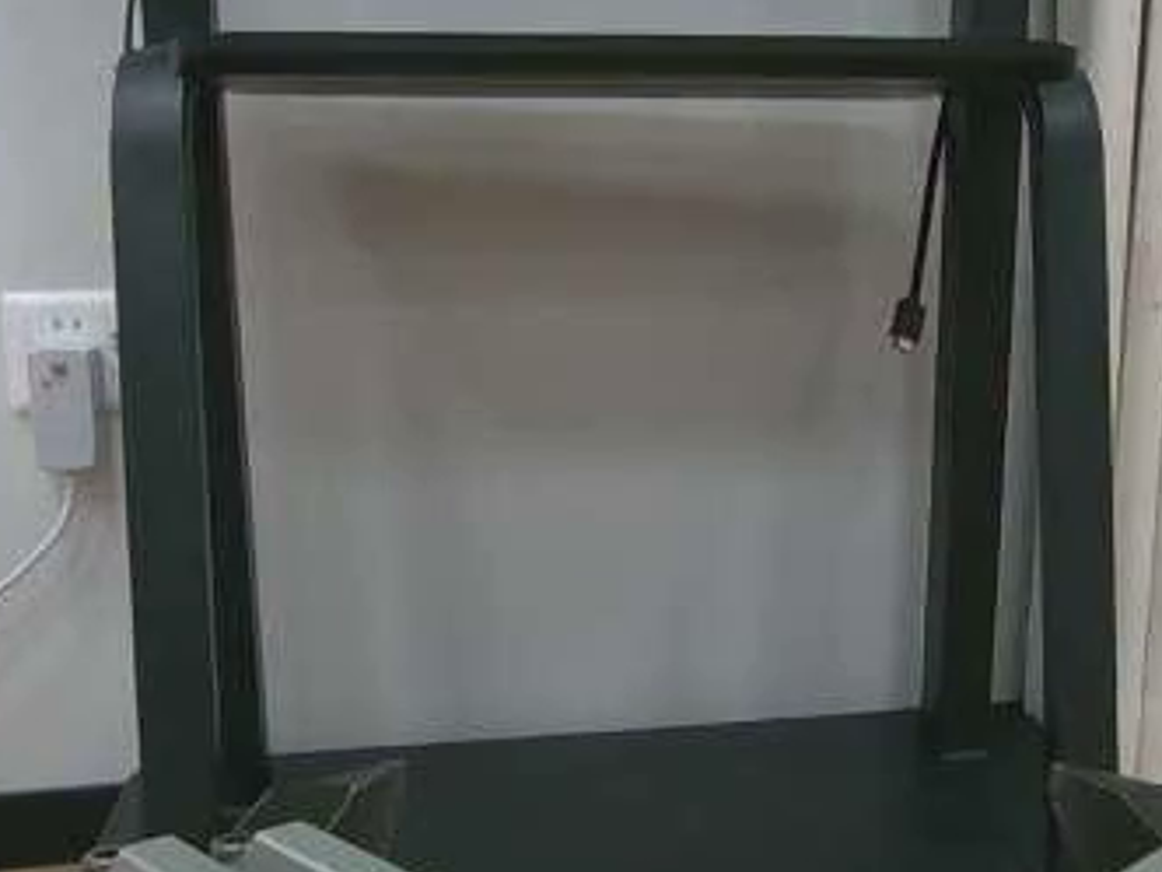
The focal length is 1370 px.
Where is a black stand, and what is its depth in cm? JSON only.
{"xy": [908, 807], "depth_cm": 94.4}
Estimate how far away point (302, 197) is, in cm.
96.0
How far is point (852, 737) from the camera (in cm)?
105.9
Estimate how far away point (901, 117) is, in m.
1.035
